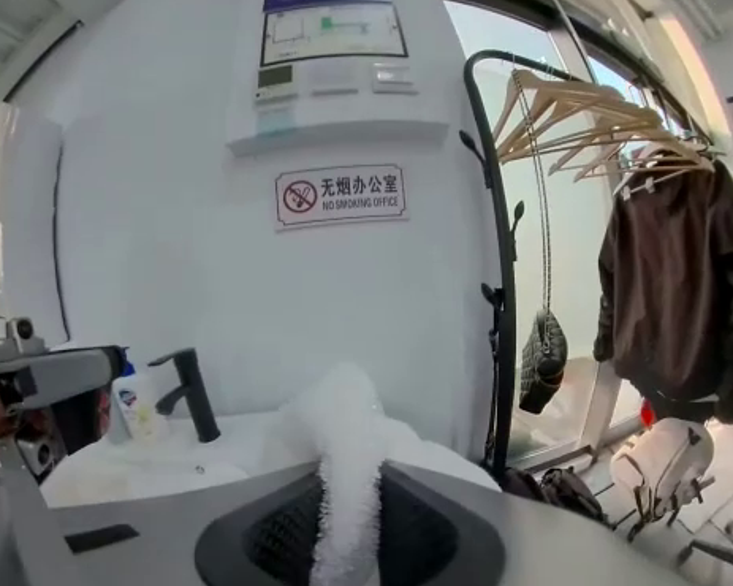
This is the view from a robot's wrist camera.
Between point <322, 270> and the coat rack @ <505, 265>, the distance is 13.4 inches.
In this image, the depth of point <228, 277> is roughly 17.5 inches.
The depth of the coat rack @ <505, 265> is 15.9 inches.
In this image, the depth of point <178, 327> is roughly 17.0 inches.
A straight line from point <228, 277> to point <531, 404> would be 26.2 inches long.
